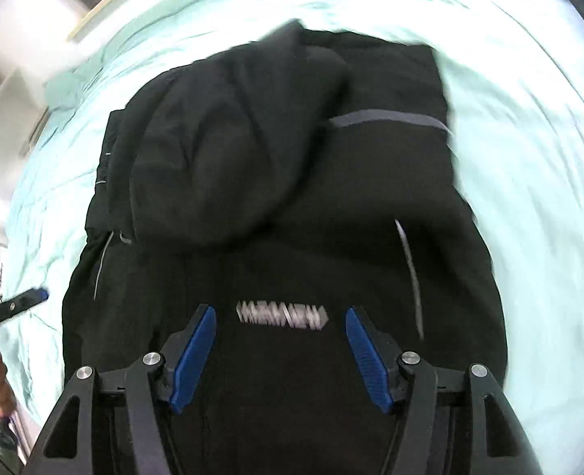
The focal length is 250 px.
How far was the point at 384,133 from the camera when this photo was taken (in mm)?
195

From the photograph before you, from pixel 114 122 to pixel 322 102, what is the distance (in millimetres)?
335

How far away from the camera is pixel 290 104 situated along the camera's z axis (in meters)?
0.199

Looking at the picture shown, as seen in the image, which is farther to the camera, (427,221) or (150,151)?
(150,151)

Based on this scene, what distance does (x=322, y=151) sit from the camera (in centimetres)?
21.1

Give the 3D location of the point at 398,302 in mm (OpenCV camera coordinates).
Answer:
(87, 52, 186)

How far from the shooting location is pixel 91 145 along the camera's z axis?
42.7 cm

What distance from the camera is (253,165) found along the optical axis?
197mm

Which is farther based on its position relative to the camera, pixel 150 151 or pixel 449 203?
pixel 150 151

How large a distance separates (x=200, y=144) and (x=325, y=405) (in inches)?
9.70

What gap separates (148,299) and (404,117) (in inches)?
12.88

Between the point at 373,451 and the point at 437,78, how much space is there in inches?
14.77

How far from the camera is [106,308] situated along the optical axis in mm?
253

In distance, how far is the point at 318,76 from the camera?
7.86 inches

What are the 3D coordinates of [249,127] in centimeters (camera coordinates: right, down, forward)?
(-3.6, -9.6, 20.1)

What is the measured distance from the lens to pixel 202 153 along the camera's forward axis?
20.2 centimetres

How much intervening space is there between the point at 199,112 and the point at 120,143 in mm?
127

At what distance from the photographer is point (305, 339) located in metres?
0.192

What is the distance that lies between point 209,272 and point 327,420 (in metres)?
0.174

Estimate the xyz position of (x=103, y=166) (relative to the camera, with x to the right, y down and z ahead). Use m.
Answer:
(-0.286, -0.112, 0.293)
